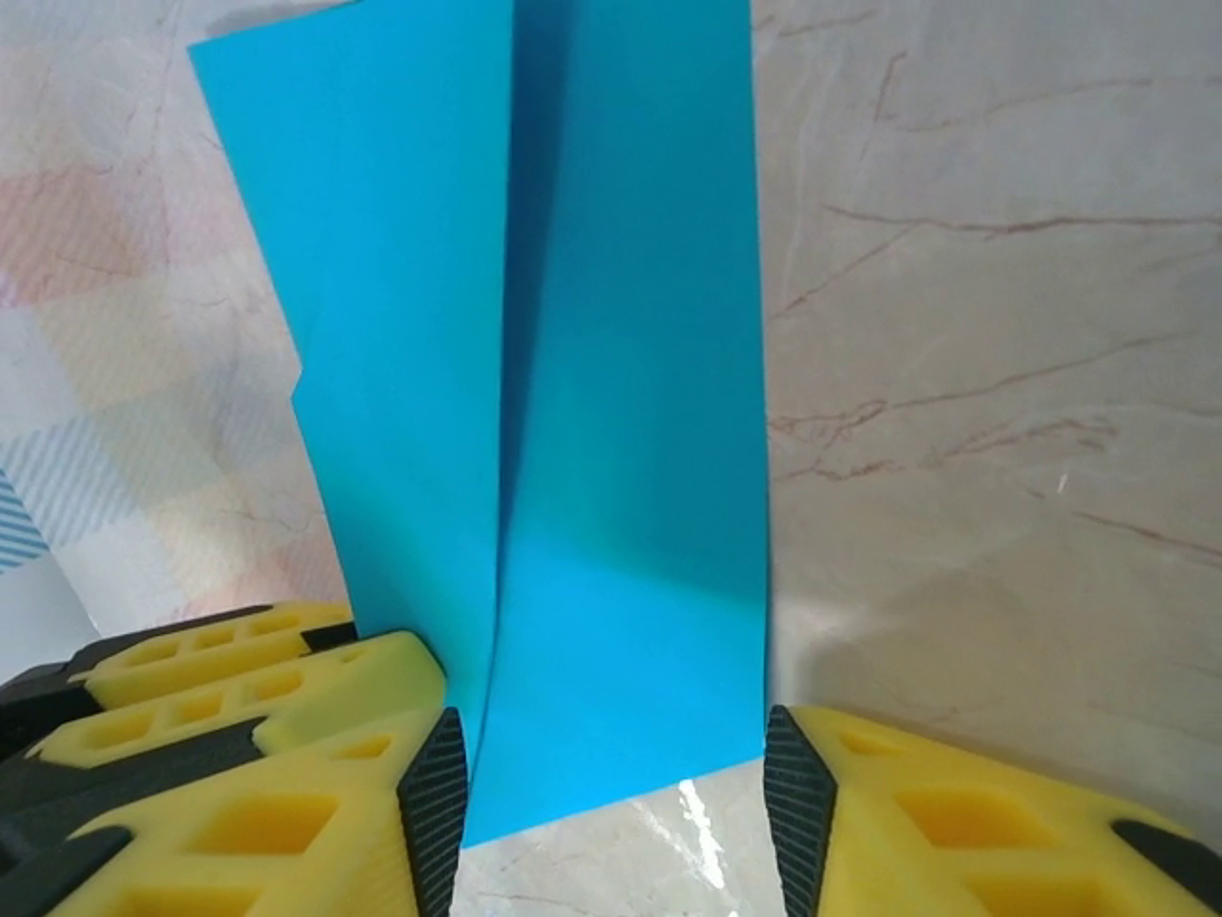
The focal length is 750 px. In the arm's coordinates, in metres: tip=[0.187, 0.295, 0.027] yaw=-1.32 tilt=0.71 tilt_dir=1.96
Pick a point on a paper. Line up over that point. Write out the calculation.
Paper: at (617, 640)
Going straight down, the gripper lands at: (690, 667)
Offset right in the picture ≈ -0.013 m
Offset up in the picture ≈ -0.003 m
Picture right, in the arm's axes = (cos(yaw), sin(yaw)) = (cos(-1.32), sin(-1.32)) = (0.248, -0.969)
Picture up, in the arm's axes = (-sin(yaw), cos(yaw)) = (0.969, 0.248)
Move = offset right * picture right + offset up * picture up = -0.013 * (0.248, -0.969) + (-0.003) * (0.969, 0.248) = (-0.006, 0.012) m
New position = tip + move = (0.187, 0.295) + (-0.006, 0.012) = (0.181, 0.307) m
Length of the move = sqrt((-0.006)^2 + 0.012^2) = 0.013 m
Already lined up (within 0.02 m)? 0.013 < 0.02, so yes
